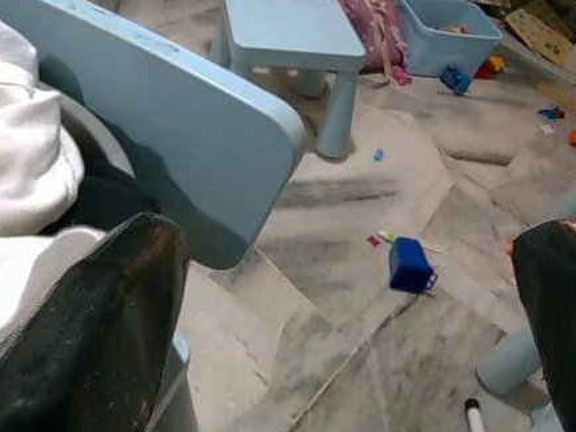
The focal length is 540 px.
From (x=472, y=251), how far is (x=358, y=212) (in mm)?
289

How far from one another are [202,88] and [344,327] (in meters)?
0.740

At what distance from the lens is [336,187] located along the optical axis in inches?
51.06

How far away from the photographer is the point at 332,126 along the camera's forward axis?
1.285 metres

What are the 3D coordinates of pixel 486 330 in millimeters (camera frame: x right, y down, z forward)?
(421, 242, 1122)

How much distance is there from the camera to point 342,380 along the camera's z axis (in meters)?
0.991

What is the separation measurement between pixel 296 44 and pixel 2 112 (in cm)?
92.5

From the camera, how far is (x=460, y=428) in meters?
0.978

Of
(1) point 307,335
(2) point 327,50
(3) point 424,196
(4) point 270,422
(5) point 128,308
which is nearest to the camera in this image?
(5) point 128,308

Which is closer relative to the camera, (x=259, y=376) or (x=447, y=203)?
(x=259, y=376)

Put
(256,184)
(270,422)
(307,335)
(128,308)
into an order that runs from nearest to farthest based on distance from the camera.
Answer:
(128,308), (256,184), (270,422), (307,335)

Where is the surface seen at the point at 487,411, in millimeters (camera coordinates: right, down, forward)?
(382, 374, 1011)

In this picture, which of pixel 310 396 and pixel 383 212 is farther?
pixel 383 212

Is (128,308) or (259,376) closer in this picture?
(128,308)

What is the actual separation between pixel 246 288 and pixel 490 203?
71.2cm

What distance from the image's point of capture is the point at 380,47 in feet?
5.272

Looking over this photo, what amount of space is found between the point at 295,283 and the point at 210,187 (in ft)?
2.177

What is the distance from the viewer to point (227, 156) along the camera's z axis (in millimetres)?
435

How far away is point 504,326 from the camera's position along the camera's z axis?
1.139 metres

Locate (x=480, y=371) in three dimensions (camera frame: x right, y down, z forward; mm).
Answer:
(382, 308, 1049)

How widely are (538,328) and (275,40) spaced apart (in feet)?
3.681

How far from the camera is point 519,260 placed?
10.1 cm

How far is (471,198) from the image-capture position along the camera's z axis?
137.7 centimetres
